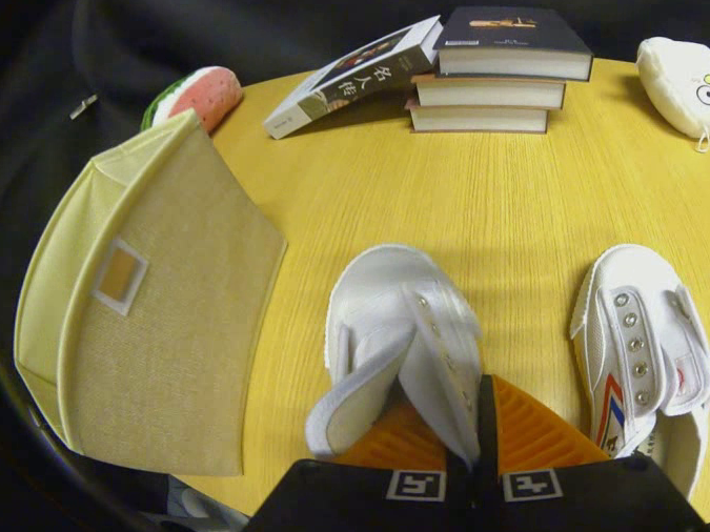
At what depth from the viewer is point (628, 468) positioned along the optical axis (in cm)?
4.9

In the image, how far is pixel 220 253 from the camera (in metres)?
0.253

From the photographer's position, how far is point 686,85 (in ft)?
0.666

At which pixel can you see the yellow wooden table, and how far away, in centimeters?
[509,190], 29.1 centimeters

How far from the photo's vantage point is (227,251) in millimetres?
262

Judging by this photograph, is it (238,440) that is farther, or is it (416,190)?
(416,190)

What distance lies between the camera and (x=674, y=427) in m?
0.108

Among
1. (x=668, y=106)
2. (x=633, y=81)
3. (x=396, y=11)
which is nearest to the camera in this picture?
(x=668, y=106)

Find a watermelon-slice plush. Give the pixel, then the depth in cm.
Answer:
[202, 96], 49.6 cm

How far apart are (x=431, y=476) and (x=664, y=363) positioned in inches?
5.64

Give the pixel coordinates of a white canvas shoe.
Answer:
[398,341]

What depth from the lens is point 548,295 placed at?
0.225m

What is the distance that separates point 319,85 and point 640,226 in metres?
0.419

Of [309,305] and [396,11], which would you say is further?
[396,11]

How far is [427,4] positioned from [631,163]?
557 millimetres

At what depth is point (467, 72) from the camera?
29.1 cm

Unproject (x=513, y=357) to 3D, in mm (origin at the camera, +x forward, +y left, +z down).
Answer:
(211, -104, 75)

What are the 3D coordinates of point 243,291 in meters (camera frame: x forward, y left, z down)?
(0.280, 0.095, 0.025)

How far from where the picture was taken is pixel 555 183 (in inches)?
10.98

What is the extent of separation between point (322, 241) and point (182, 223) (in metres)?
0.147

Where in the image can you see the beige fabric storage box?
[150,316]
